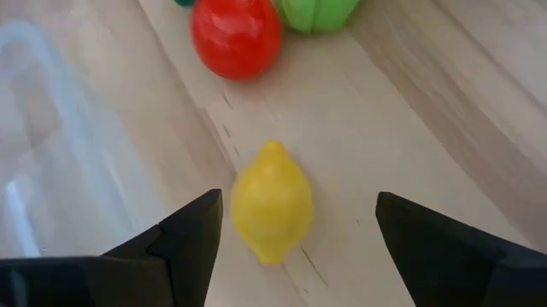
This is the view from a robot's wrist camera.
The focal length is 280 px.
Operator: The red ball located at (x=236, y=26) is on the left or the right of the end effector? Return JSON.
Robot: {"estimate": "left"}
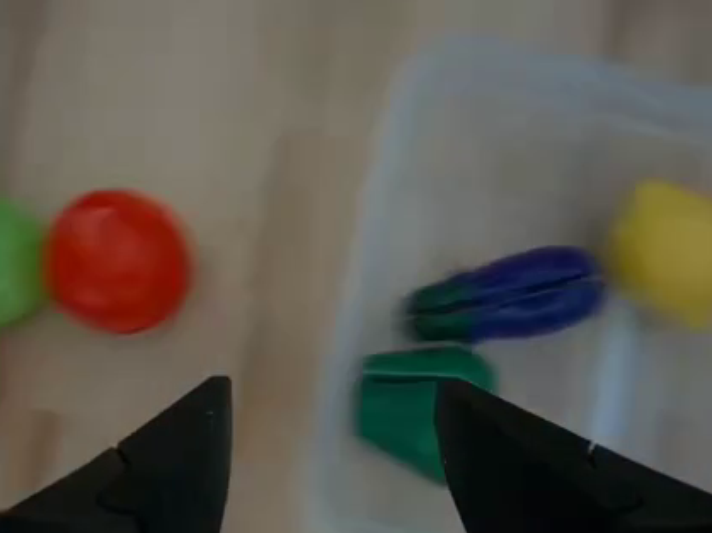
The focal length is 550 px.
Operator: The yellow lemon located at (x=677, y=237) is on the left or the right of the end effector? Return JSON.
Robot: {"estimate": "right"}
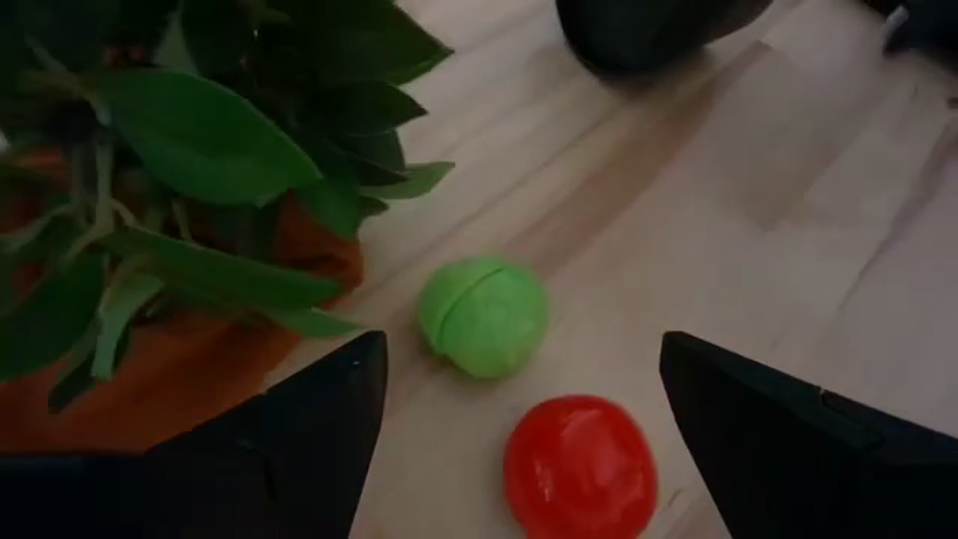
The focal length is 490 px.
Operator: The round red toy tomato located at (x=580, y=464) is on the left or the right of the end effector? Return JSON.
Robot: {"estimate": "right"}
